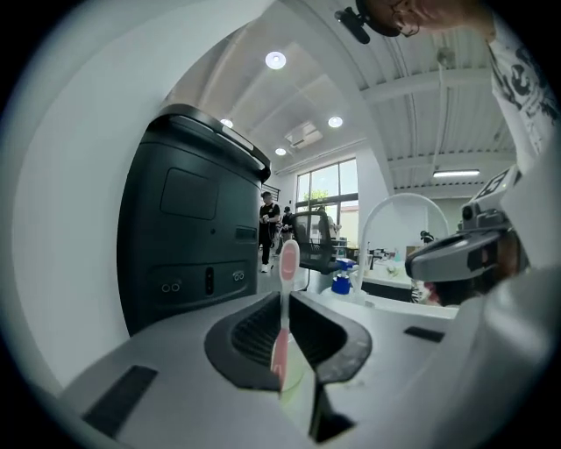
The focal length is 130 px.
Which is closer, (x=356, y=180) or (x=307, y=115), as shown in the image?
(x=307, y=115)

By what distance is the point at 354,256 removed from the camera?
4169 millimetres

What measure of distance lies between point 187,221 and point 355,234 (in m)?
5.40

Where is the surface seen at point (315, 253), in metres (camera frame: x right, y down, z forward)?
(0.349, 0.313, 1.358)

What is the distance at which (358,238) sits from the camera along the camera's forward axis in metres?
4.38

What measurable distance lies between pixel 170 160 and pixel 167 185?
2.67 inches

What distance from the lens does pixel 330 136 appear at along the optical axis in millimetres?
5021

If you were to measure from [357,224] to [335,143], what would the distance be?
12.018 ft

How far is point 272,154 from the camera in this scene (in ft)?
21.80

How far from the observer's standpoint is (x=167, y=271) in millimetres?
266

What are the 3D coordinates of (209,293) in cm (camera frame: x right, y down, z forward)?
(-22.6, 21.7, 35.8)

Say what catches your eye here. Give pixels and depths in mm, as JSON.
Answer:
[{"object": "pink-and-white toothbrush", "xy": [287, 264], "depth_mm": 107}]

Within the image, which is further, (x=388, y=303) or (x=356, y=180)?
(x=356, y=180)

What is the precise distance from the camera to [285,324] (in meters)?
0.10

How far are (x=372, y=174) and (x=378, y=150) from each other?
9.203 ft

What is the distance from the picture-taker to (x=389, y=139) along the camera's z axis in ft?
5.87

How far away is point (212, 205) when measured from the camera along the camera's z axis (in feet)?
1.24

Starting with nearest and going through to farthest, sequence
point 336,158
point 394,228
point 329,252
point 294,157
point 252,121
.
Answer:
point 329,252, point 394,228, point 252,121, point 336,158, point 294,157
